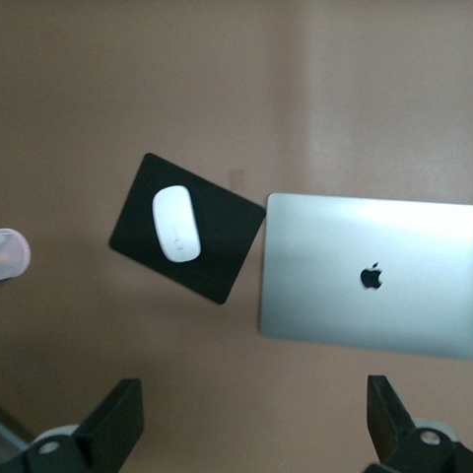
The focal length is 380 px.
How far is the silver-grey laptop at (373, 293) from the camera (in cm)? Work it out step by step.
Actual span ≈ 20.9 cm
Opposite edges: (370, 348), (380, 200)
Apparent span = sqrt((380 - 370)^2 + (348 - 200)^2) = 148 px
Depth = focal length * actual span / apparent span = 380 * 20.9 / 148 = 53.7 cm
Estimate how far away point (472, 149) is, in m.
0.51
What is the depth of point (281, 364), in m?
0.57
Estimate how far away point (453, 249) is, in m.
0.52
